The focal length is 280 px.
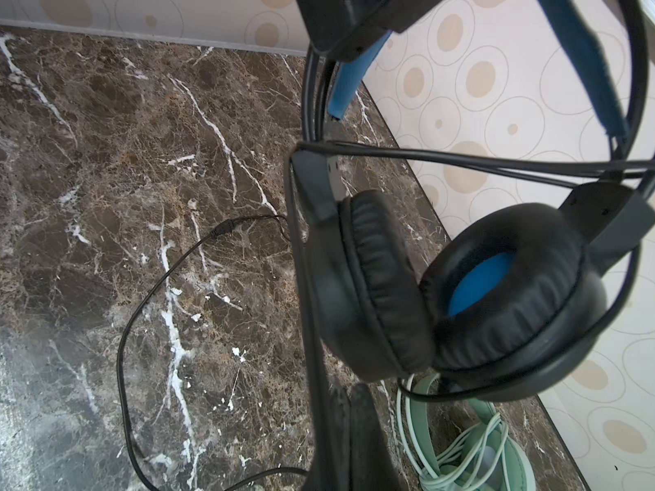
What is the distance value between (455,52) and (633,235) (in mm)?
546

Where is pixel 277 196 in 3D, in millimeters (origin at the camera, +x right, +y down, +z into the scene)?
(-81, -77, 470)

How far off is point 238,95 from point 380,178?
311 millimetres

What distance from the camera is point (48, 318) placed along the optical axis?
311 mm

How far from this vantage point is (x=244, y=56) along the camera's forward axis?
563mm

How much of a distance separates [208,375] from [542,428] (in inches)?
24.49

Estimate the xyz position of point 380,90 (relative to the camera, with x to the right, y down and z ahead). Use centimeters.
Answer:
(14.1, -37.5, 69.7)

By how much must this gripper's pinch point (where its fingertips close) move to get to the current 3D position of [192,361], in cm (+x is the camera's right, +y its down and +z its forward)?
(-16.4, 7.9, 24.6)

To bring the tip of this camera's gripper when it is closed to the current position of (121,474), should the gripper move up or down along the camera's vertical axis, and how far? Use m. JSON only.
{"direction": "down", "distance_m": 0.157}

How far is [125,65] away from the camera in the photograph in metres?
0.451

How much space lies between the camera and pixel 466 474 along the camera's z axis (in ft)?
1.121

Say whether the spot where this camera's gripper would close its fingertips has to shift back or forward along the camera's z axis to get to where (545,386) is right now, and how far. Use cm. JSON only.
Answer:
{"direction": "forward", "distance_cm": 3.7}

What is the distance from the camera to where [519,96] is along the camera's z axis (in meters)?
0.460

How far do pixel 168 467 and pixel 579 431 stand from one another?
722mm

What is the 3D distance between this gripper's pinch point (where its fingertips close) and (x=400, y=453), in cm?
39.4

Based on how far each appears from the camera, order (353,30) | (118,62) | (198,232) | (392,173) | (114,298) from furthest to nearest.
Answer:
(392,173) > (118,62) > (198,232) > (114,298) > (353,30)

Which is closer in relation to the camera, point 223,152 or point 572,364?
point 572,364

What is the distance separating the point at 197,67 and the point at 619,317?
0.835 m

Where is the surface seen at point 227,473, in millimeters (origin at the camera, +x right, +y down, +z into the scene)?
(-107, 234, 315)

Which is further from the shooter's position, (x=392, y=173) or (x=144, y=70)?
(x=392, y=173)

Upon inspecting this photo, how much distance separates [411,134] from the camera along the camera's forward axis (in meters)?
0.657

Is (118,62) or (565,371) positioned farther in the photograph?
(118,62)

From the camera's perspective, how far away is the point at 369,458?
0.207ft

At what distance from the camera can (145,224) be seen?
378 mm

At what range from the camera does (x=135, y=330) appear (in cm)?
33.3

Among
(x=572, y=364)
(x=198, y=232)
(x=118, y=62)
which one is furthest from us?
(x=118, y=62)

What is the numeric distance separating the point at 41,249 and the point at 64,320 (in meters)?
0.080
